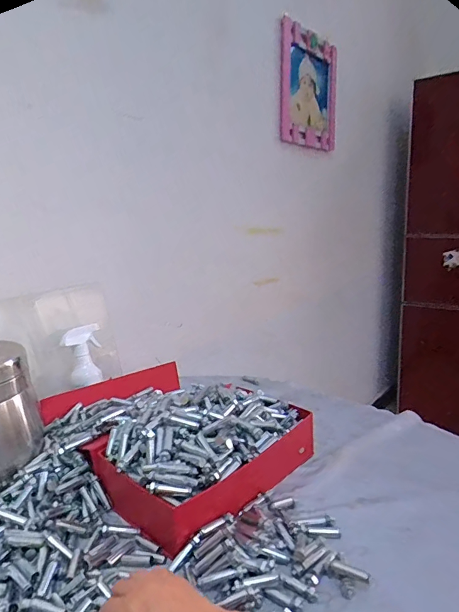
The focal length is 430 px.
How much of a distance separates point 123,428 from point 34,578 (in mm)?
208

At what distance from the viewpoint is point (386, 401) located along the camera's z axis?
233.7 cm

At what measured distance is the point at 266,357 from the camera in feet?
5.754

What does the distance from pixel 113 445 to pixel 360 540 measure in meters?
0.353

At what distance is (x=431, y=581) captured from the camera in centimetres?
47.9

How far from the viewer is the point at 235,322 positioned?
171.4cm

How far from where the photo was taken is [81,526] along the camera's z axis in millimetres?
560

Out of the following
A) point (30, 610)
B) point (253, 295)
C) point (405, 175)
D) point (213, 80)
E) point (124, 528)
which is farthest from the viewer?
point (405, 175)

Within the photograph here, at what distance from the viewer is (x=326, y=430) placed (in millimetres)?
788

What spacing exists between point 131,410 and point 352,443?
384 millimetres

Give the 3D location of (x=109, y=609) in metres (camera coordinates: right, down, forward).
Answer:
(-0.111, 0.282, 0.397)

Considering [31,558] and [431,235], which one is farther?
[431,235]

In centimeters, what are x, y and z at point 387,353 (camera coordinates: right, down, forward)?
(81.7, 24.5, 220.6)

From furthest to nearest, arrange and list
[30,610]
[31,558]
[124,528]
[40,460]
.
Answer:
[40,460]
[124,528]
[31,558]
[30,610]

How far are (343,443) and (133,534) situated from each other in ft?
1.249

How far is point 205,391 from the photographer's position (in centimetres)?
71.7

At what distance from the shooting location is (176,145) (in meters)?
1.538

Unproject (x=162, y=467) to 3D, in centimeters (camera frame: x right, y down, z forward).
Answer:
(-8.6, 20.8, 55.0)

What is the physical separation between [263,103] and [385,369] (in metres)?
1.477

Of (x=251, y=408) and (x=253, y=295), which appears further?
(x=253, y=295)

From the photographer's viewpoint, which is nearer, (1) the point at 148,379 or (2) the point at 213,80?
(1) the point at 148,379

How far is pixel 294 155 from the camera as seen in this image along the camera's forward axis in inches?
55.34

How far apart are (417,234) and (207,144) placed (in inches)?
43.69
